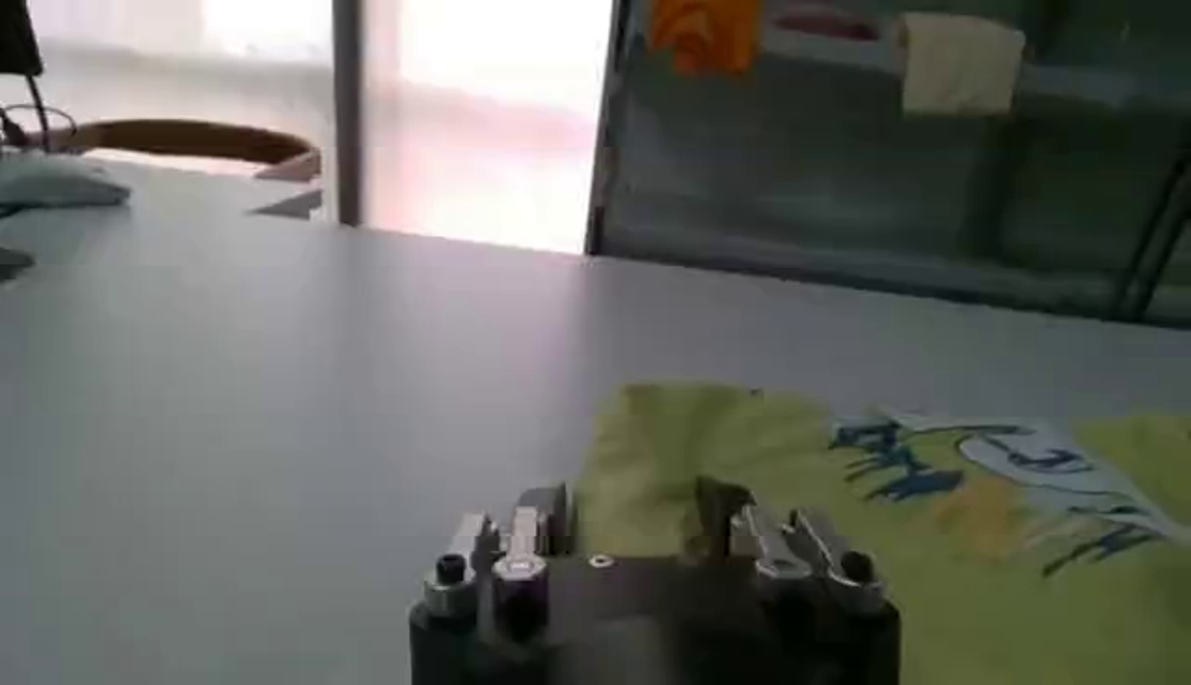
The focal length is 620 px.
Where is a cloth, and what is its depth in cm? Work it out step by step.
Position in the image: (961, 49)
Edges: (907, 62), (1019, 66)
Size in the image = √((1019 − 907)² + (66 − 62)²) = 112 px
Actual size ≈ 19.5 cm
Distance = focal length × actual size ÷ size in the image = 620 × 19.5 ÷ 112 = 107.9 cm
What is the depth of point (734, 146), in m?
1.447
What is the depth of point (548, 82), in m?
1.600
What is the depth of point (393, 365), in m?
0.335
